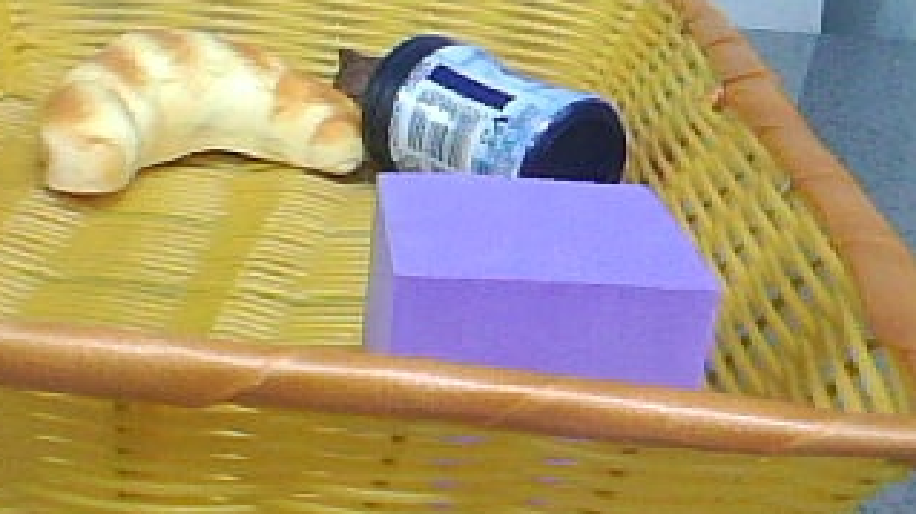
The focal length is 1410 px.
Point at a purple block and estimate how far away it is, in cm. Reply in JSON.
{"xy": [552, 277], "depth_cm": 26.7}
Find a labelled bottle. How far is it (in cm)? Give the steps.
Position in the image: (443, 110)
Opposite edges: (361, 99), (619, 114)
Apparent size = √((619 − 361)² + (114 − 99)²) = 258 px
Real size ≈ 8.6 cm
Distance from the camera = focal length × real size ÷ apparent size = 1410 × 8.6 ÷ 258 = 47.0 cm
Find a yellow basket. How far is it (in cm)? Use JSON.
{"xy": [124, 400], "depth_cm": 21.1}
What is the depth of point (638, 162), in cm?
44.9
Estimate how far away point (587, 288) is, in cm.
26.7
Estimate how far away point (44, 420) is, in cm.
21.9
